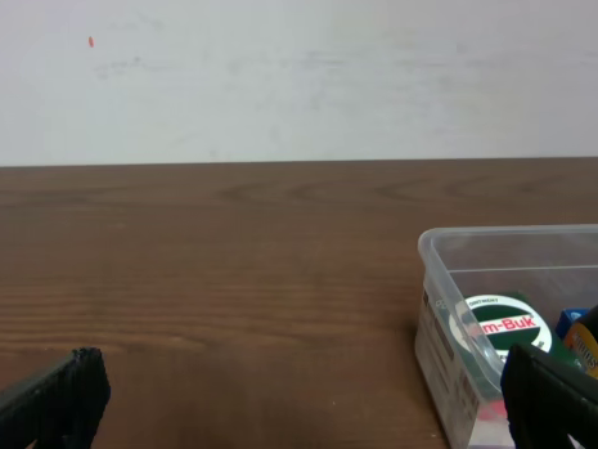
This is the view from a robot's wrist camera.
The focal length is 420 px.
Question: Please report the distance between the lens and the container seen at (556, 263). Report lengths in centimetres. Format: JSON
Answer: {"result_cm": 29.8}

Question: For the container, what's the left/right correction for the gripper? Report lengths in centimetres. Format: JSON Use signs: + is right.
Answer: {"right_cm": 18.8}

